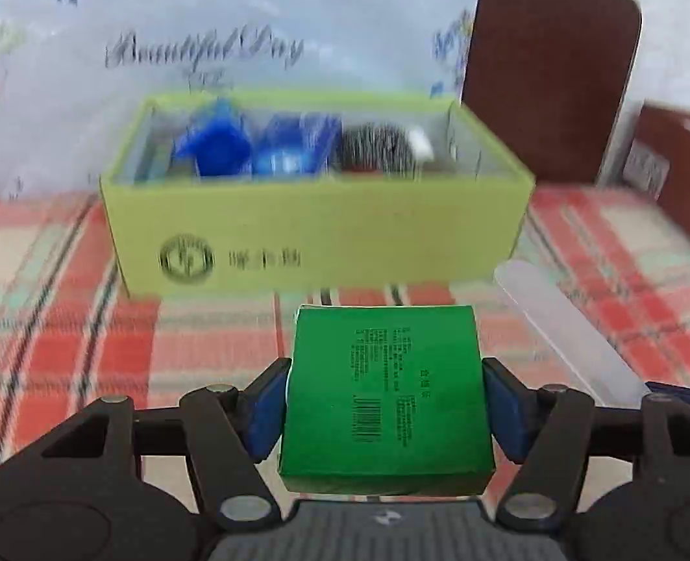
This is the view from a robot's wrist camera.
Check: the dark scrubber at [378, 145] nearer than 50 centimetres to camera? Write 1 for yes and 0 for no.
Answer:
1
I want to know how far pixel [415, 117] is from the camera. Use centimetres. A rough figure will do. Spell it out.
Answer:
Forty-one centimetres.
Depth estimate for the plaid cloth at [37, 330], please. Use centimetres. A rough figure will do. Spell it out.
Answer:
Twenty-seven centimetres.
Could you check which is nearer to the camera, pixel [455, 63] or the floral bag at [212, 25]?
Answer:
The floral bag at [212, 25].
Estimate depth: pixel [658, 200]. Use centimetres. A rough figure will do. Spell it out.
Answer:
Forty-seven centimetres.
